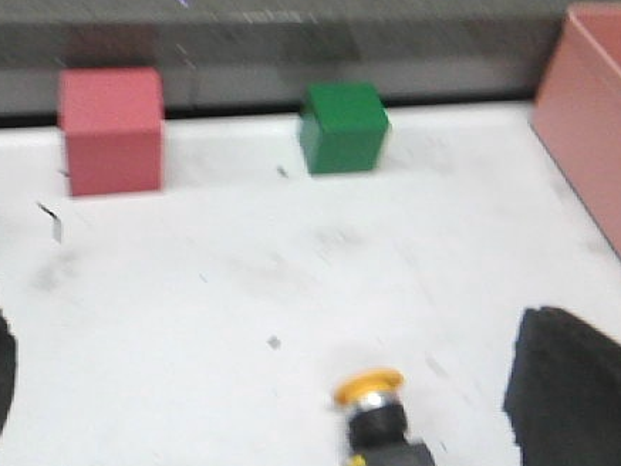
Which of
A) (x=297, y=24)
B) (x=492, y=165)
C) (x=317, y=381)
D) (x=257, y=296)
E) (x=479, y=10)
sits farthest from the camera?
(x=492, y=165)

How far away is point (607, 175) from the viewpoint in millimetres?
473

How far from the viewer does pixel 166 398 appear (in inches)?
14.53

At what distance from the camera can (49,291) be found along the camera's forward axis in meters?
0.40

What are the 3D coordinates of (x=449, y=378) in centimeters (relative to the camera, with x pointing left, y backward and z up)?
(-7.8, -40.3, -8.1)

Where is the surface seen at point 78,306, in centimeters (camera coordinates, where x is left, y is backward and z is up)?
(13.2, -39.6, -4.2)

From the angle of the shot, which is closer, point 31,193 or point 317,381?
point 317,381

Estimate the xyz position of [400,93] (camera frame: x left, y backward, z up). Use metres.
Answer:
(-0.069, -0.538, 0.109)

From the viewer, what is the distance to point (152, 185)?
1.488 feet

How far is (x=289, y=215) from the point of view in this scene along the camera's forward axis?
1.523 ft

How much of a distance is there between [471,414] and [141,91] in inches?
10.72

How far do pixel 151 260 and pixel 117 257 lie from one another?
0.81 inches

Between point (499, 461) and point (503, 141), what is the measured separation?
25.4cm

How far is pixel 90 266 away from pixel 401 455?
0.679 feet

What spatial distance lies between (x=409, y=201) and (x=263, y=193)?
0.10 meters

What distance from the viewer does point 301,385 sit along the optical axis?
0.39 m

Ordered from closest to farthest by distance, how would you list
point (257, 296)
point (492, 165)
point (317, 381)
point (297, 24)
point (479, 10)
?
point (317, 381), point (257, 296), point (297, 24), point (479, 10), point (492, 165)

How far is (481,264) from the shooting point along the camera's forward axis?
1.505ft

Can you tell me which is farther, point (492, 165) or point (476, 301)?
point (492, 165)

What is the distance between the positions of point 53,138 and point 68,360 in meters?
0.18

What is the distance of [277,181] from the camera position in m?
0.48

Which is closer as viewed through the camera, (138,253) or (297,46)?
(138,253)

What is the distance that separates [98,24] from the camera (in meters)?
0.42
